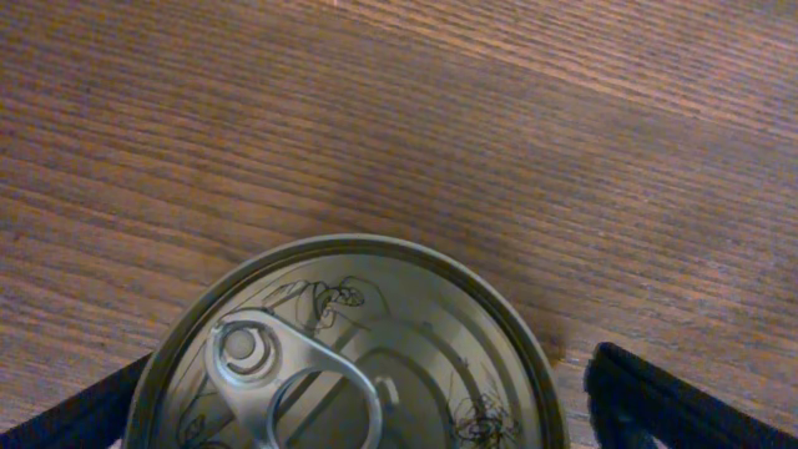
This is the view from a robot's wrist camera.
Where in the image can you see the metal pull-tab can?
373,362
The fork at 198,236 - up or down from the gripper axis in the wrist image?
I don't see any fork in this image.
